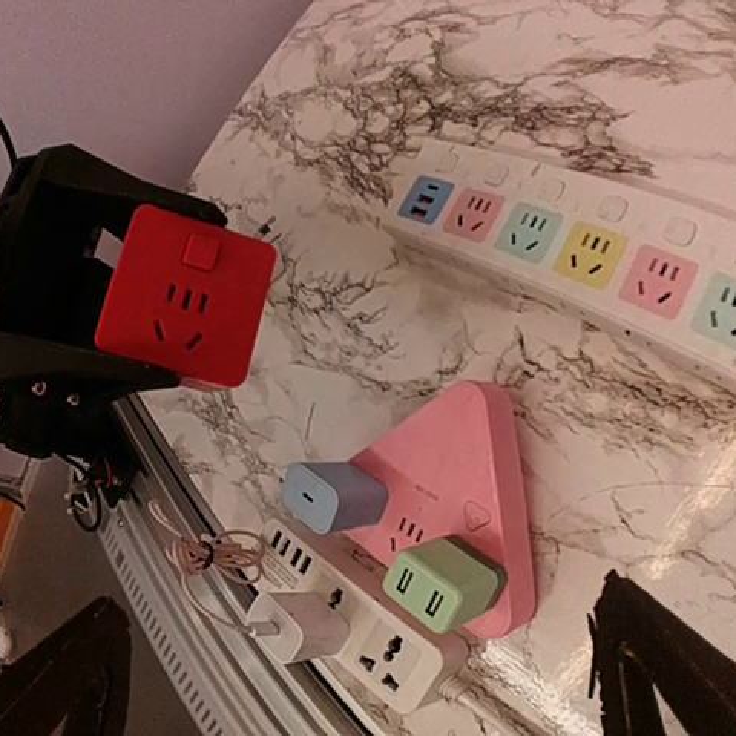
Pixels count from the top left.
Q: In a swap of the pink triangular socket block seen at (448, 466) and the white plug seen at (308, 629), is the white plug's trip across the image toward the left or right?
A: right
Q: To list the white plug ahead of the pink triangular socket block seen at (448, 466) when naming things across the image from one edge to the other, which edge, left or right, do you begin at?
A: left
